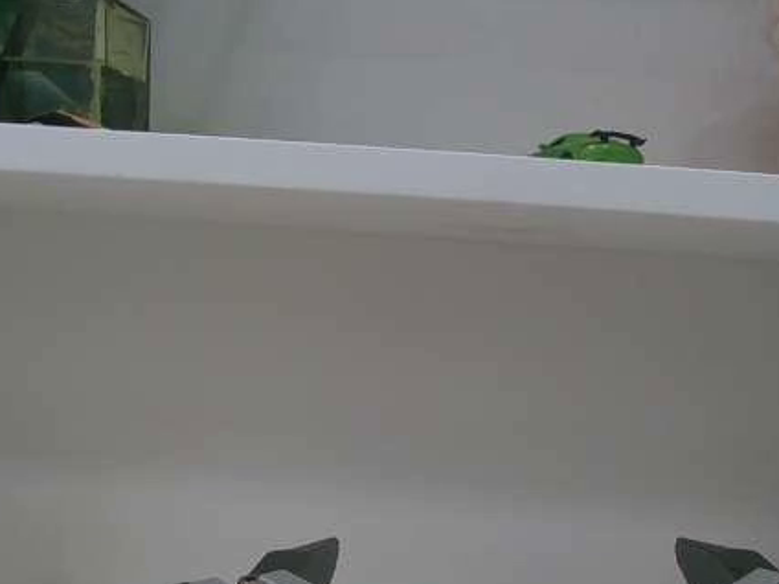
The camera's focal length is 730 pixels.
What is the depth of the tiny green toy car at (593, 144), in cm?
35.7
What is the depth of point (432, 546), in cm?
54.6
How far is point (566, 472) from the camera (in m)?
0.535
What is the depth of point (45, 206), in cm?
45.6
